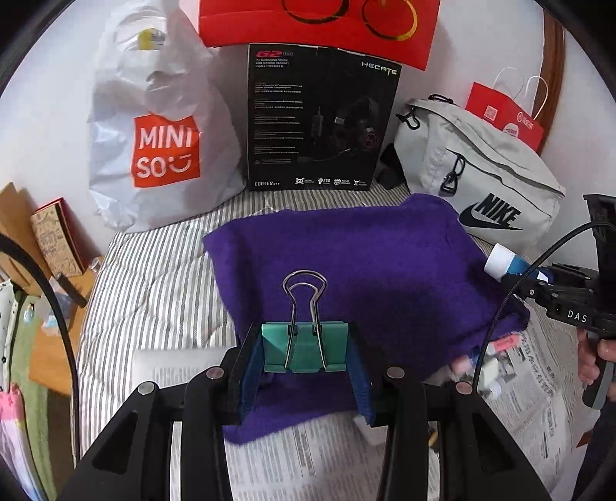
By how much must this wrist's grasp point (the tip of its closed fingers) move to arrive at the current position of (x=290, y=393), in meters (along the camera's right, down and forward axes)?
(-0.012, 0.068, 0.043)

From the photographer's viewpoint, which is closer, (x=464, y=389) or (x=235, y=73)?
(x=464, y=389)

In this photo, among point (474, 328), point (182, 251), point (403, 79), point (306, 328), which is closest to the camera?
point (306, 328)

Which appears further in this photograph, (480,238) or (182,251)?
(480,238)

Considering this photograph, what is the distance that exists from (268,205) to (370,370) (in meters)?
0.305

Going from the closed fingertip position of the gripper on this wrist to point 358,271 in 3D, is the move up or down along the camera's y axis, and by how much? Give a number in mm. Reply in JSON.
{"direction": "up", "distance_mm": 30}

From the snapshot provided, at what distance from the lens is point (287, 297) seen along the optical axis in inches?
9.33

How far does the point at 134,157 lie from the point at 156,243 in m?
0.123

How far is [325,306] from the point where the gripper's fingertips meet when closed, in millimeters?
107

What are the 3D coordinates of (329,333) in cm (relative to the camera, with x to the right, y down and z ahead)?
(1.2, 3.3, 11.3)

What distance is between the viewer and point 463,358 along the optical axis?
182 millimetres

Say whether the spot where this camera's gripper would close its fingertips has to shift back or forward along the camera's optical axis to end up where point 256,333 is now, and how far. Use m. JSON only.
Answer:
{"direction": "back", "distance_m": 0.026}

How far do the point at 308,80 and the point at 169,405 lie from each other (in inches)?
13.36

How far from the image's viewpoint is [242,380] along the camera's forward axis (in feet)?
0.243

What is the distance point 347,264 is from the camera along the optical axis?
0.274 m

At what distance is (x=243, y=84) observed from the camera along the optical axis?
0.791 feet

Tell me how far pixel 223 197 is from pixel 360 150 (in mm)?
222

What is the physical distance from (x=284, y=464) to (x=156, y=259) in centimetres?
26.8

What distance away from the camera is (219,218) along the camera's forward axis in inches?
12.44

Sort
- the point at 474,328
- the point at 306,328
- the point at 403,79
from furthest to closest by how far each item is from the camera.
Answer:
the point at 403,79
the point at 474,328
the point at 306,328

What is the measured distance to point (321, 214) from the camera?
0.925 feet

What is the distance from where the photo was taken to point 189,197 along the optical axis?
26.8cm

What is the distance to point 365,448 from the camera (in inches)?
5.97

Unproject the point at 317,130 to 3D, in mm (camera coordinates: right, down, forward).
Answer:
(18, -194, 296)

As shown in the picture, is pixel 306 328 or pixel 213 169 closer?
pixel 306 328

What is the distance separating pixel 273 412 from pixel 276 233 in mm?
190

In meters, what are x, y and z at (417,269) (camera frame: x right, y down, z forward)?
(0.144, 0.002, 0.279)
